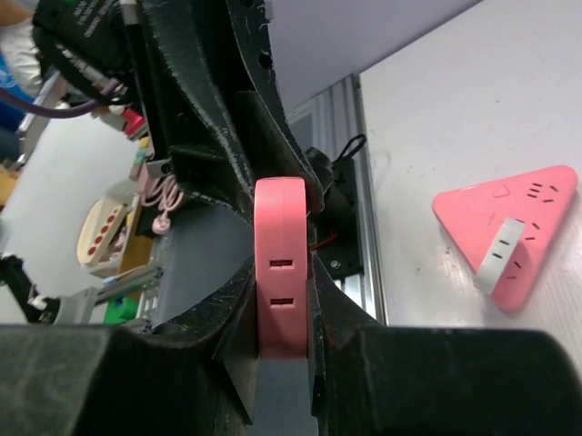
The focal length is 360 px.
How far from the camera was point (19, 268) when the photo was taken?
880mm

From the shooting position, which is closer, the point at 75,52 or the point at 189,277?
the point at 75,52

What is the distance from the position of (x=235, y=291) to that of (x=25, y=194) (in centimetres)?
244.1

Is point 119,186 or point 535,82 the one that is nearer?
point 535,82

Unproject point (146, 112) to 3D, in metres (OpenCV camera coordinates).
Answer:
(-0.082, -0.057, 0.193)

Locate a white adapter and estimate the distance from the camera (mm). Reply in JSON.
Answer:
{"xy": [499, 251], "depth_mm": 296}

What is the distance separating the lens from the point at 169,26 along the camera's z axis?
15.9 cm

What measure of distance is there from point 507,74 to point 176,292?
68.6 centimetres

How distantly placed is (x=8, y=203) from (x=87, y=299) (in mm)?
1656

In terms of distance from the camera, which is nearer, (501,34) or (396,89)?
(501,34)

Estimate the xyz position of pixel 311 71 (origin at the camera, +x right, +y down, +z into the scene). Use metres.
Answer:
(0.025, -0.273, 0.672)

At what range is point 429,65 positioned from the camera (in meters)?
0.563

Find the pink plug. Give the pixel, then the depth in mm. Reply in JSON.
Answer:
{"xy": [280, 262], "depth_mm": 116}

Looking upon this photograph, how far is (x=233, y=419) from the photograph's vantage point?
2.35 inches

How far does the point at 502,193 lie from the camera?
0.365 metres

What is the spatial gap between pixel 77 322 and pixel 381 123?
0.856 meters

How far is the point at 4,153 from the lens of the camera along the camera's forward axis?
2.110 metres

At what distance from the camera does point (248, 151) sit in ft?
0.575

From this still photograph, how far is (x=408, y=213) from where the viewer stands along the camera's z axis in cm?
47.3
